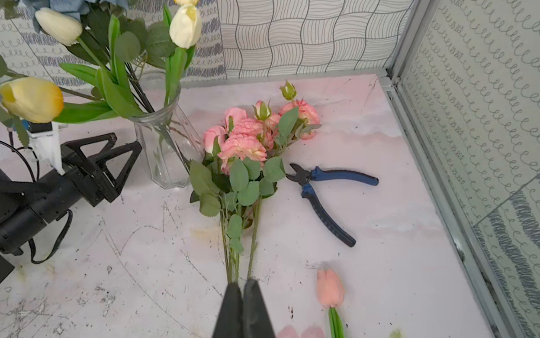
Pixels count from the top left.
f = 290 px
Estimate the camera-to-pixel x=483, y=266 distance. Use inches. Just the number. 19.5
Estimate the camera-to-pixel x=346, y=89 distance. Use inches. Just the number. 25.3
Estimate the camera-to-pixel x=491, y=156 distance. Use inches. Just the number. 19.0
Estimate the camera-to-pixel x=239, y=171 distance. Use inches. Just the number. 17.6
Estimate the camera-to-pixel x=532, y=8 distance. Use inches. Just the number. 15.1
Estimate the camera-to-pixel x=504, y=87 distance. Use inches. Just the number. 17.4
